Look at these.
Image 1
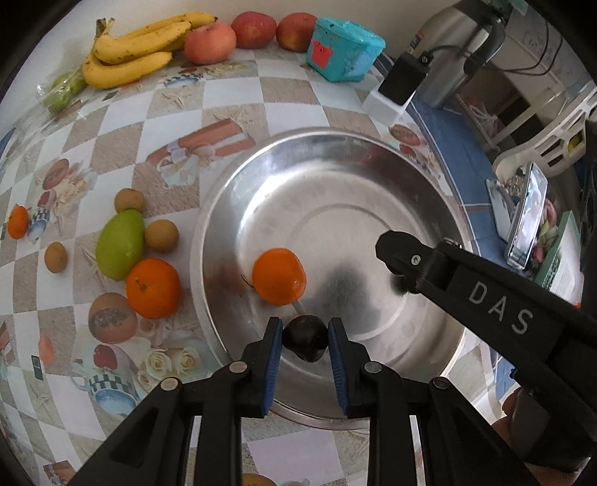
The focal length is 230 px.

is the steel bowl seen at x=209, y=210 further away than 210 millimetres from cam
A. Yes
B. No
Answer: B. No
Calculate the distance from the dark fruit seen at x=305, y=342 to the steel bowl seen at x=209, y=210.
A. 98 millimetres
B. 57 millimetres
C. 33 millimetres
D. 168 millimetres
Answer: A. 98 millimetres
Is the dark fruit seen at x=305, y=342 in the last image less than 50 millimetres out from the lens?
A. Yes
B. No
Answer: B. No
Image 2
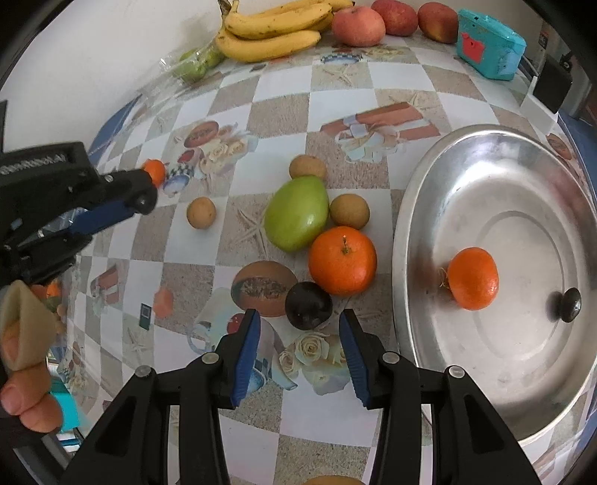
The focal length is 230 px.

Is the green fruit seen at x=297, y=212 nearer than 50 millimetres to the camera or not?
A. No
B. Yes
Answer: A. No
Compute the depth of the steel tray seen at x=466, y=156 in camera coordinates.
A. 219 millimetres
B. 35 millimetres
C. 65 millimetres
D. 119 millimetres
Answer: D. 119 millimetres
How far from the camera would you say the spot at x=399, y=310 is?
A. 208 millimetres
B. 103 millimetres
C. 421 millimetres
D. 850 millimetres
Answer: B. 103 millimetres
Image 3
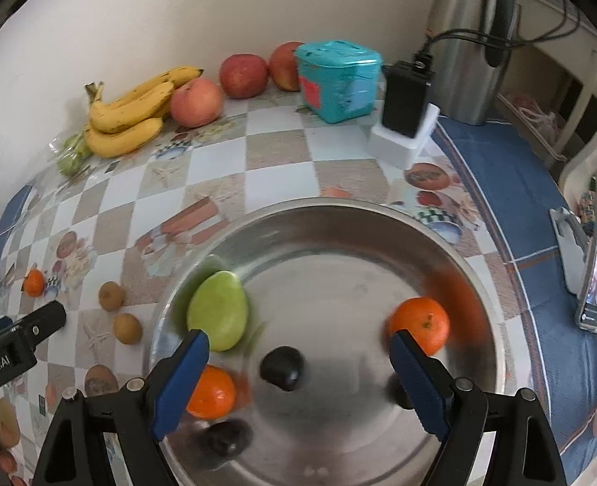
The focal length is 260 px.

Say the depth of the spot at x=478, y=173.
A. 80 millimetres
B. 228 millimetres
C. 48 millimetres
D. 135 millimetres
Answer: B. 228 millimetres
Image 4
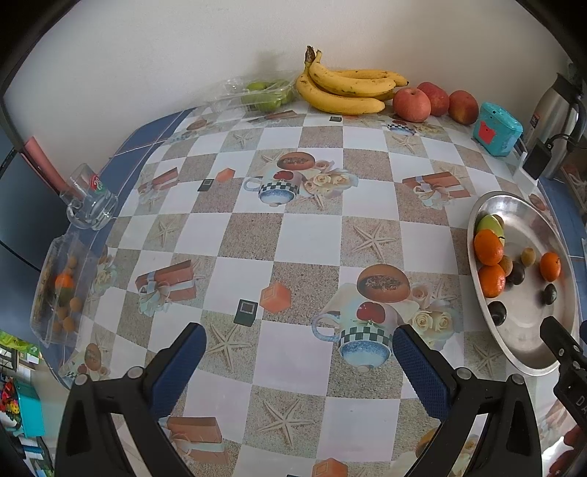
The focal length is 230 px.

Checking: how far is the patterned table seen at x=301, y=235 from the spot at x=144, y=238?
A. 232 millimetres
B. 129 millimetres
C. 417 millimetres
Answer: A. 232 millimetres
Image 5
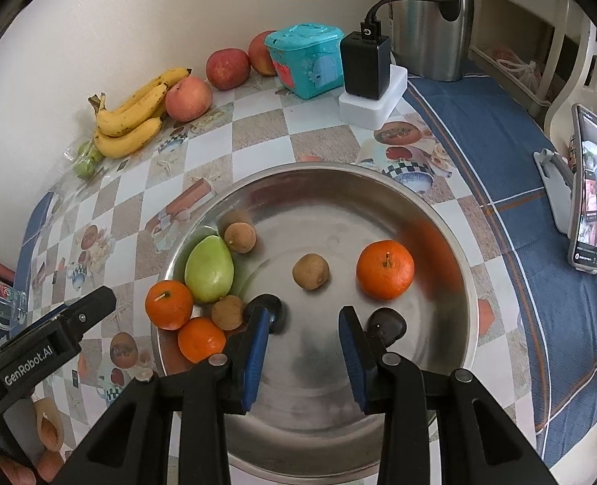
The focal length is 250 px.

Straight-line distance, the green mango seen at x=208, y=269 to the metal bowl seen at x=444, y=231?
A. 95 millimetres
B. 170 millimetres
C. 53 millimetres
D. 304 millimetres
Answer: B. 170 millimetres
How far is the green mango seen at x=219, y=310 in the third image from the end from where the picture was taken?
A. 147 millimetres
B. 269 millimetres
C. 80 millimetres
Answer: A. 147 millimetres
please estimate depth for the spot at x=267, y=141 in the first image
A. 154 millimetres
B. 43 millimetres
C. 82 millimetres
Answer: A. 154 millimetres
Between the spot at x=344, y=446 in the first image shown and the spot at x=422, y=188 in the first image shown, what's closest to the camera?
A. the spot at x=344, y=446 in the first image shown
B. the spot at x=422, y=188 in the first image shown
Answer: A. the spot at x=344, y=446 in the first image shown
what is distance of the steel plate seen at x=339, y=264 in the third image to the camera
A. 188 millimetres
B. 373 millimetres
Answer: A. 188 millimetres
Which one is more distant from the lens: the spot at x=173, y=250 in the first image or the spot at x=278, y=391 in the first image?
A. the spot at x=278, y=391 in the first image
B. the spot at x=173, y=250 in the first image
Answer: B. the spot at x=173, y=250 in the first image
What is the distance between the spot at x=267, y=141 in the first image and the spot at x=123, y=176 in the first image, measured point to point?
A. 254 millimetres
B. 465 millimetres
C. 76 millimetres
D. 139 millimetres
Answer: D. 139 millimetres
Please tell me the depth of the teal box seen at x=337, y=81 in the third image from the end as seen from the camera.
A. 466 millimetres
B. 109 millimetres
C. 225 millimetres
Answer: C. 225 millimetres
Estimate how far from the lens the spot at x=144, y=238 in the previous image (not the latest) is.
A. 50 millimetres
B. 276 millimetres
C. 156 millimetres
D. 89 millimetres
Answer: B. 276 millimetres
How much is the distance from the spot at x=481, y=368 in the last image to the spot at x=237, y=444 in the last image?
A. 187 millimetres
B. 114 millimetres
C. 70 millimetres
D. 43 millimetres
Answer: A. 187 millimetres
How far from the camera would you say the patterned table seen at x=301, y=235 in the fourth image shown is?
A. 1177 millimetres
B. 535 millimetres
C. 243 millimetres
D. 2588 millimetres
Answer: C. 243 millimetres
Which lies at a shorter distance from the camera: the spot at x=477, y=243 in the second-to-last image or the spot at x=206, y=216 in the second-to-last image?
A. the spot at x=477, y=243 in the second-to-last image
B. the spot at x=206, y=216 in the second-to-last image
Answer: A. the spot at x=477, y=243 in the second-to-last image
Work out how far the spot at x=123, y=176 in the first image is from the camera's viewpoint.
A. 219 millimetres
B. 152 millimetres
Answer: B. 152 millimetres
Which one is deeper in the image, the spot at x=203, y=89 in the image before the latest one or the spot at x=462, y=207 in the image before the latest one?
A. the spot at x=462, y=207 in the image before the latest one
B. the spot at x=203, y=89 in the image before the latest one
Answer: B. the spot at x=203, y=89 in the image before the latest one
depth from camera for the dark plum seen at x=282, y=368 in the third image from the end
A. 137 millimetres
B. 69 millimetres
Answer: A. 137 millimetres
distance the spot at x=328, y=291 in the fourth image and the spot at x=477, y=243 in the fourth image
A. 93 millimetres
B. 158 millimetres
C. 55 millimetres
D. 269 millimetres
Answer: B. 158 millimetres
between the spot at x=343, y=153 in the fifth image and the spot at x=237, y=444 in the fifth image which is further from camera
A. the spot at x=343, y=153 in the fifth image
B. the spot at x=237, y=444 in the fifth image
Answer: A. the spot at x=343, y=153 in the fifth image
